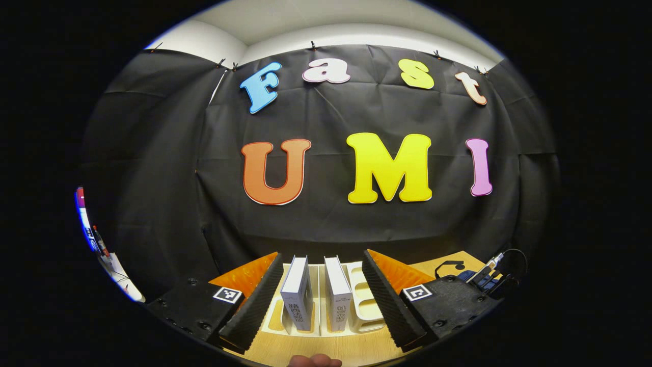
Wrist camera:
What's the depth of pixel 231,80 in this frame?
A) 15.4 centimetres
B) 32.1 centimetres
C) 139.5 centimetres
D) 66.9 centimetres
D) 66.9 centimetres
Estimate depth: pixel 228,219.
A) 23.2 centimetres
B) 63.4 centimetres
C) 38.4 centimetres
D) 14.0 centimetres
B) 63.4 centimetres
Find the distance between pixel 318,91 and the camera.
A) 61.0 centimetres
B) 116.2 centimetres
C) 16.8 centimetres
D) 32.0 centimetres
A) 61.0 centimetres
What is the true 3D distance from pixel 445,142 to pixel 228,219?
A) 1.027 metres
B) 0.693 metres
A) 1.027 metres
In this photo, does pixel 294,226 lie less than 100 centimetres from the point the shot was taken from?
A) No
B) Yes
B) Yes
